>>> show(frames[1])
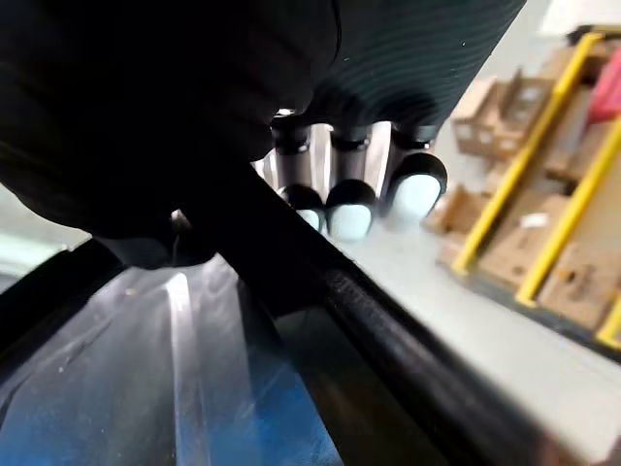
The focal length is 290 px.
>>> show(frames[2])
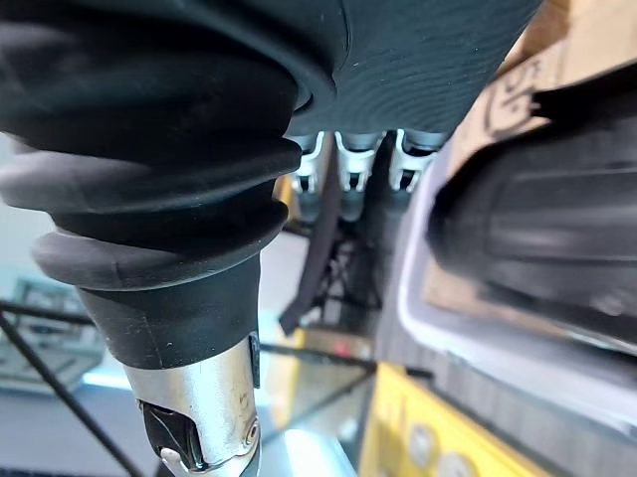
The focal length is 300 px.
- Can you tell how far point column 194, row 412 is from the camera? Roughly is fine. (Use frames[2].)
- About 75 mm.
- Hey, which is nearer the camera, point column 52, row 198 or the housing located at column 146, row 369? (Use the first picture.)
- It looks like point column 52, row 198 is nearer.
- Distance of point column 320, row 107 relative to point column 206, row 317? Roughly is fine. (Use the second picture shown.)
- About 57 mm, straight-line.
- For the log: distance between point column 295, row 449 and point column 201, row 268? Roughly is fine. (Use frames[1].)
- Close to 59 mm.
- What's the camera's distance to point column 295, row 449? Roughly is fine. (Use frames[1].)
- About 82 mm.
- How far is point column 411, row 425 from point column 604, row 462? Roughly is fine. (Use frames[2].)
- Around 343 mm, point to point.
